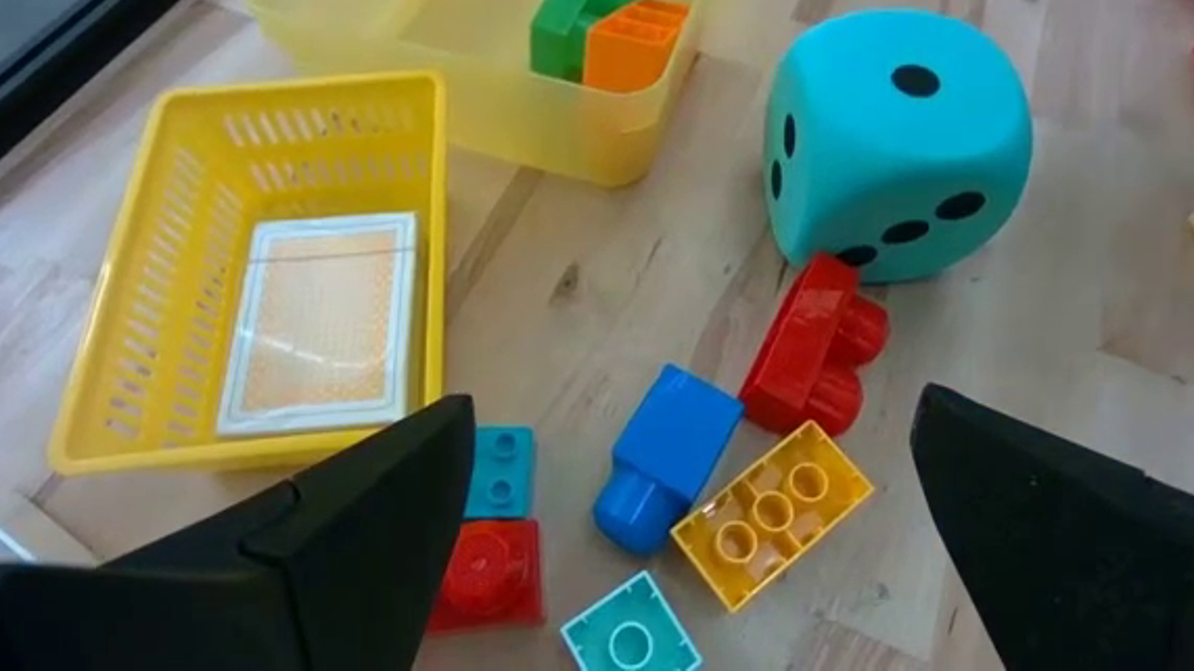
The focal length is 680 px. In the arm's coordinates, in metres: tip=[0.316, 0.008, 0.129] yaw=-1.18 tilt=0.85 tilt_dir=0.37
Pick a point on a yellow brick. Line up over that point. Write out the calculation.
Yellow brick: pixel (783, 504)
Where the gripper would land: (658, 547)
Gap right in the picture ≈ 0.041 m
Gap up in the picture ≈ 0.013 m
Picture right, in the arm's axes = (cos(yaw), sin(yaw)) = (cos(-1.18), sin(-1.18)) = (0.381, -0.925)
Picture up, in the arm's axes = (-sin(yaw), cos(yaw)) = (0.925, 0.381)
Move = gap right × picture right + gap up × picture up = 0.041 × (0.381, -0.925) + 0.013 × (0.925, 0.381) = (0.028, -0.033) m
Target = tip + move = (0.316, 0.008) + (0.028, -0.033) = (0.344, -0.025) m
Distance to move = √(0.028² + (-0.033)²) = 0.043 m
Lined up before moving (within 0.02 m)? 0.043 ≥ 0.02, so no
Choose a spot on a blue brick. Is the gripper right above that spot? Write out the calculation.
Blue brick: pixel (624, 636)
Where the gripper would land: (658, 547)
Gap right in the picture ≈ -0.012 m
Gap up in the picture ≈ -0.026 m
Picture right, in the arm's axes = (cos(yaw), sin(yaw)) = (cos(-1.18), sin(-1.18)) = (0.381, -0.925)
Picture up, in the arm's axes = (-sin(yaw), cos(yaw)) = (0.925, 0.381)
Move = gap right × picture right + gap up × picture up = -0.012 × (0.381, -0.925) + (-0.026) × (0.925, 0.381) = (-0.029, 0.001) m
Target = tip + move = (0.316, 0.008) + (-0.029, 0.001) = (0.287, 0.009) m
Distance to move = √((-0.029)² + 0.001²) = 0.029 m
Lined up (within 0.02 m)? 0.029 ≥ 0.02, so no
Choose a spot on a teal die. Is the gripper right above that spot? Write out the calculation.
Teal die: pixel (900, 116)
Where the gripper would land: (658, 547)
Gap right in the picture ≈ 0.082 m
Gap up in the picture ≈ 0.131 m
Picture right, in the arm's axes = (cos(yaw), sin(yaw)) = (cos(-1.18), sin(-1.18)) = (0.381, -0.925)
Picture up, in the arm's axes = (-sin(yaw), cos(yaw)) = (0.925, 0.381)
Move = gap right × picture right + gap up × picture up = 0.082 × (0.381, -0.925) + 0.131 × (0.925, 0.381) = (0.152, -0.026) m
Target = tip + move = (0.316, 0.008) + (0.152, -0.026) = (0.468, -0.018) m
Distance to move = √(0.152² + (-0.026)²) = 0.154 m
Lined up (within 0.02 m)? 0.154 ≥ 0.02, so no
